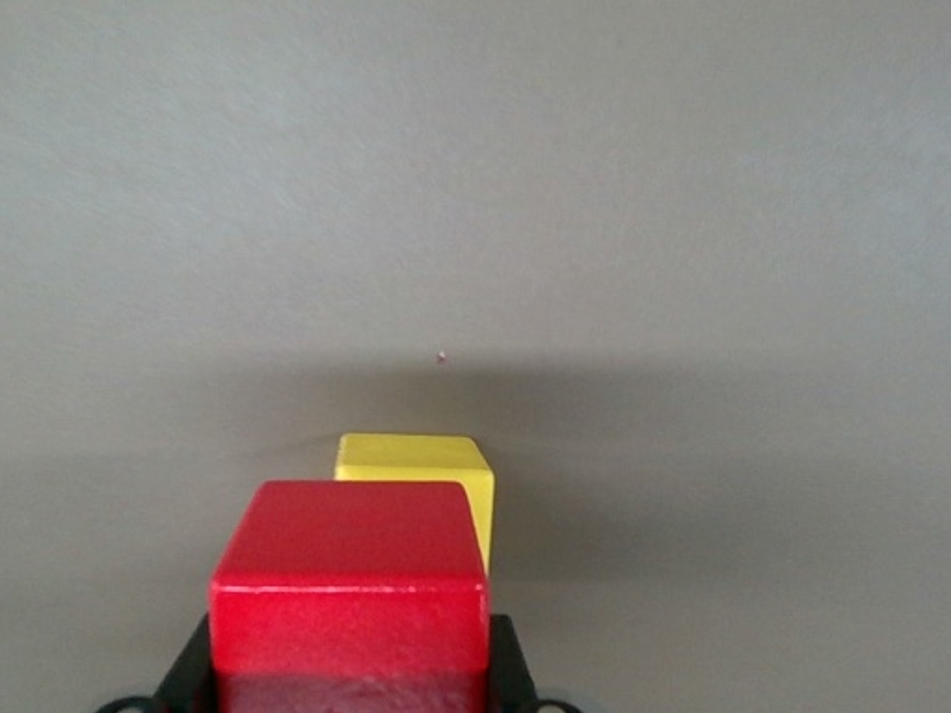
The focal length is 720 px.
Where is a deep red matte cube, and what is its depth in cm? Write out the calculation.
Location: (348, 585)
Endpoints: (213, 644), (486, 644)
Size in the image = 486 − 213 = 273 px
Physical size ≈ 5.0 cm
Depth = focal length × physical size ÷ size in the image = 720 × 5.0 ÷ 273 = 13.2 cm
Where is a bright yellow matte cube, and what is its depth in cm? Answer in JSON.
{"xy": [369, 455], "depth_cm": 23.7}
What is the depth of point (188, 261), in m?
0.255
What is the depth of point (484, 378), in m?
0.266
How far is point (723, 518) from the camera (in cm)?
27.9
